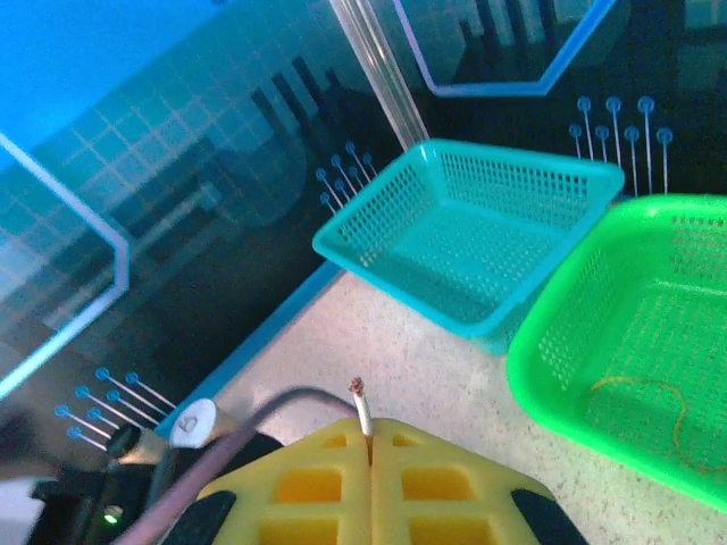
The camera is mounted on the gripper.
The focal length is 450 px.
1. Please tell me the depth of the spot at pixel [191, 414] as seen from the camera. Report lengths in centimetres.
I'd say 59.7 centimetres.
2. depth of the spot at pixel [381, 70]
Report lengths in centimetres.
Roughly 75.5 centimetres from the viewpoint.
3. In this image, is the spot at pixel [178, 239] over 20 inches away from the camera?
Yes
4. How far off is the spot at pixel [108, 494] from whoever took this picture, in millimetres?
Maybe 258 millimetres.
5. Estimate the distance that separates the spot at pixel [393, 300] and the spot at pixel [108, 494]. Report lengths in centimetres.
That's roughly 45.3 centimetres.
